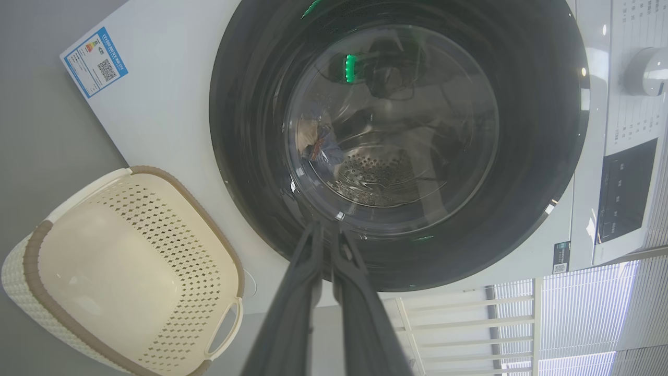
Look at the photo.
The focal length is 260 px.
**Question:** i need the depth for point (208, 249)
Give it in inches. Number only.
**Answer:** 18.4

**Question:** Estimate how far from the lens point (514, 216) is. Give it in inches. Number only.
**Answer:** 14.1

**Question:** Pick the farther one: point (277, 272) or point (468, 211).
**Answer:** point (277, 272)

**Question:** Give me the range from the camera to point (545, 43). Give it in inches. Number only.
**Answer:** 10.5

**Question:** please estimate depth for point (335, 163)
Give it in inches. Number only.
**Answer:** 16.2

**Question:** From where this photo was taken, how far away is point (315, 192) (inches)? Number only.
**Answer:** 17.2

